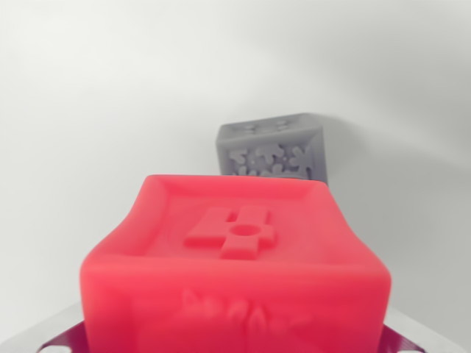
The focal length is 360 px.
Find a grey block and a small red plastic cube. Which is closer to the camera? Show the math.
Grey block: pixel (280, 146), depth ≈ 19.2 cm
Small red plastic cube: pixel (215, 299), depth ≈ 6.6 cm
Depths: 6.6 < 19.2
Closer: small red plastic cube
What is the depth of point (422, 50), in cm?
22.5
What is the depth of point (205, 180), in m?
0.103
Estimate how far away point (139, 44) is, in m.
0.225
